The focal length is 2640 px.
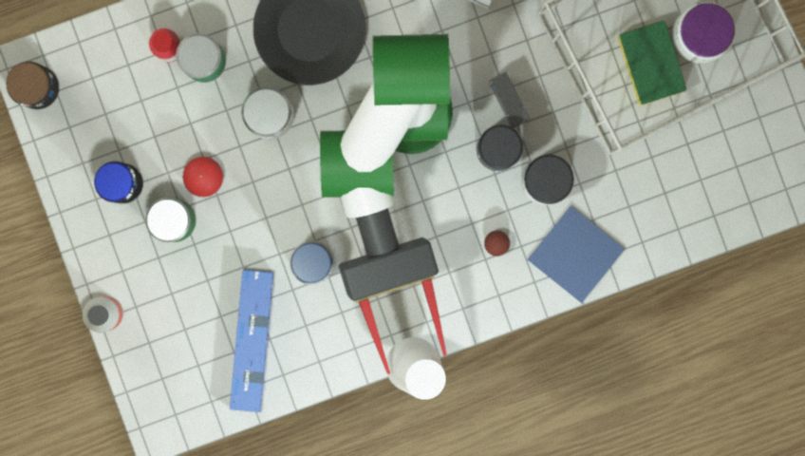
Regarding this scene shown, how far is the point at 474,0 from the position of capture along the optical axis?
3.967 meters

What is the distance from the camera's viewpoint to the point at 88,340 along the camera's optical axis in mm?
4813

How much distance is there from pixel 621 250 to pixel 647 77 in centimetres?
26.5

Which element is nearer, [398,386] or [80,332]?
[398,386]

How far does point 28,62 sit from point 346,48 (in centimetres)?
47.8

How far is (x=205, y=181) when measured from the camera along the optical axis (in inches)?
155.68

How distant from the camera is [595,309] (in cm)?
481.4

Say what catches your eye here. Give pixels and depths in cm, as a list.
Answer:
- can (200,58): 388.8 cm
- jar (703,32): 391.0 cm

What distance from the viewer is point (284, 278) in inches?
157.86

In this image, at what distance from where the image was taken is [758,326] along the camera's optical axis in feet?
15.793

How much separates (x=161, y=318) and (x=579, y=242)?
644mm

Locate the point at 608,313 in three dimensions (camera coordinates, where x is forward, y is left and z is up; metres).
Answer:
(4.814, -0.376, -0.155)

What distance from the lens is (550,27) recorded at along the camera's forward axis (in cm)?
401.1

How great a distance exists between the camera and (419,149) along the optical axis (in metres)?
3.975

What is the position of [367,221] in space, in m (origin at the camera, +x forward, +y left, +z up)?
(3.801, 0.050, 0.009)

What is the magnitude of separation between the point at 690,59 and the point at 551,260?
0.369 m

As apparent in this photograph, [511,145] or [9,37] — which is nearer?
[511,145]
